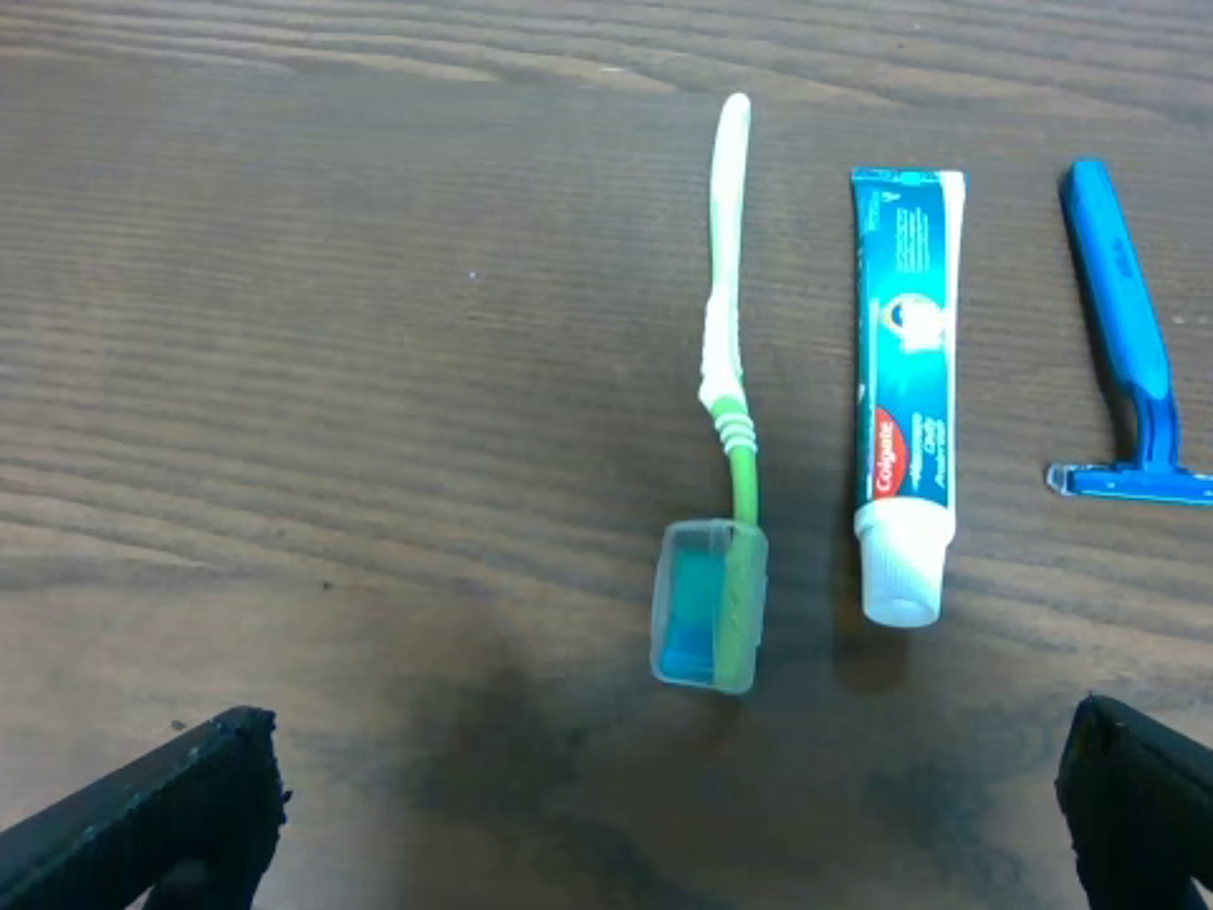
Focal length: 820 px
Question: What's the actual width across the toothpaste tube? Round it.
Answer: Approximately 2 centimeters.

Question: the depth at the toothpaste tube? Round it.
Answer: Approximately 23 centimeters.

